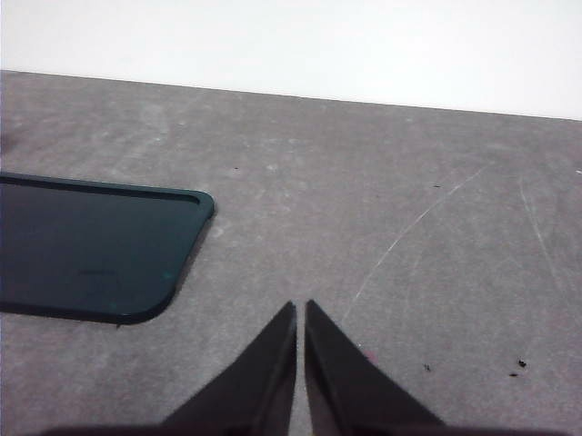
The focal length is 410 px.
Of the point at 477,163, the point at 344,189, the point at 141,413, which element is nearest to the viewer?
the point at 141,413

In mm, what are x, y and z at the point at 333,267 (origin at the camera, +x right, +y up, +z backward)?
(28, -40, -326)

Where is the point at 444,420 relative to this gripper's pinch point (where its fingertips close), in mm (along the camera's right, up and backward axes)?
(78, -81, -100)

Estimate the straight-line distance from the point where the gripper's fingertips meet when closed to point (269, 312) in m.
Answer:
0.163

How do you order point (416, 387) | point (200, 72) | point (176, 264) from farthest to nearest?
1. point (200, 72)
2. point (176, 264)
3. point (416, 387)

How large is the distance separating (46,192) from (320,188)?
0.264 m

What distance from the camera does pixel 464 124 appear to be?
0.636m

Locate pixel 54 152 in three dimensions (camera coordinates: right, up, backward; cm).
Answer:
(-27.4, 7.3, -46.2)

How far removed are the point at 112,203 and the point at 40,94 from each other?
368 millimetres

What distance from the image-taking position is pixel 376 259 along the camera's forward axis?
0.338 m

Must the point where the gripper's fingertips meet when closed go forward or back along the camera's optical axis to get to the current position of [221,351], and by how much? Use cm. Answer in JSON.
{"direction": "forward", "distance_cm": 12.8}

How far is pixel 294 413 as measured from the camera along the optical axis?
220 mm

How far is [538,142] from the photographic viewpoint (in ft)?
1.954

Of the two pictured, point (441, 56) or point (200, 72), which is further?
point (200, 72)

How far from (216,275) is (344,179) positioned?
204 mm

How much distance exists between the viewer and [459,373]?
249 mm

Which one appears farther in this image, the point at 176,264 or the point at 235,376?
the point at 176,264

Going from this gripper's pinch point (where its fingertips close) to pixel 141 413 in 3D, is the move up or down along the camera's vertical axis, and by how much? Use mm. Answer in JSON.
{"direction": "down", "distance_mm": 73}

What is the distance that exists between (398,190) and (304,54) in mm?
330

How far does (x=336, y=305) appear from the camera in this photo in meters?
0.290

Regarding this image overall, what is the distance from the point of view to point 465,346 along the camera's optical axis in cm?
26.7

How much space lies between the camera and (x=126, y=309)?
266 mm

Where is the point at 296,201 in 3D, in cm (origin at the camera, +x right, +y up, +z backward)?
(-0.1, 1.6, -40.9)

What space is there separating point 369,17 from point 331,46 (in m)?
0.069

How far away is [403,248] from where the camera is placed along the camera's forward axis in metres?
0.355

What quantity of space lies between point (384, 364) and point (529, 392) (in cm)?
8.5

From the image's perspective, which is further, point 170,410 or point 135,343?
point 135,343
